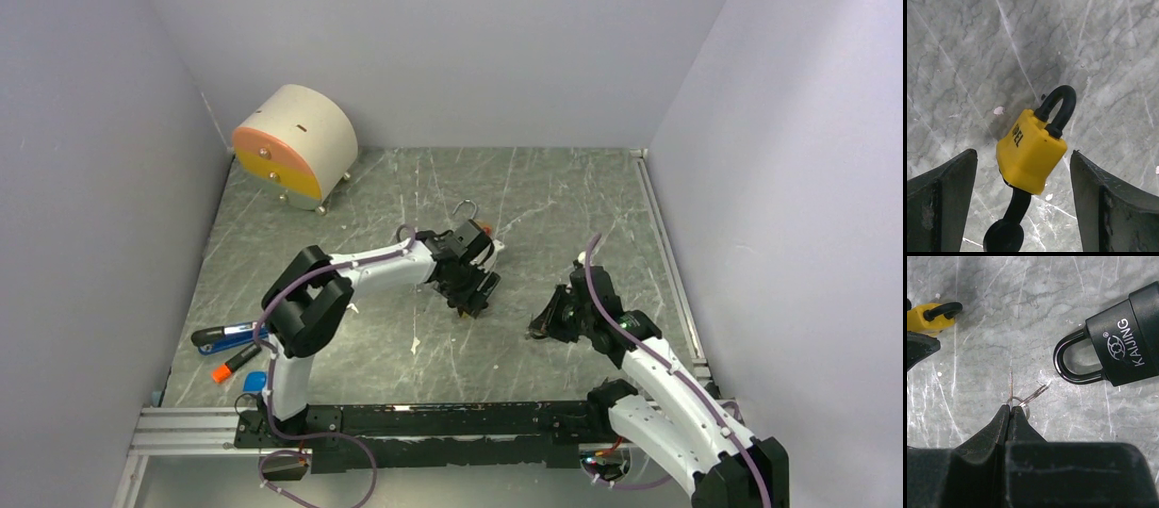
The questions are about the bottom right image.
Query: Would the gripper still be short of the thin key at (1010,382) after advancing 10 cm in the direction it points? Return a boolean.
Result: false
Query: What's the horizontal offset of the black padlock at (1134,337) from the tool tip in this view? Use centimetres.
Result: 7.5 cm to the right
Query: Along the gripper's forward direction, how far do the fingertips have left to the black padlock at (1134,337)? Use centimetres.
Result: 2.9 cm
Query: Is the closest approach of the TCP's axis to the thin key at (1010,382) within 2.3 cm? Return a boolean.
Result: false
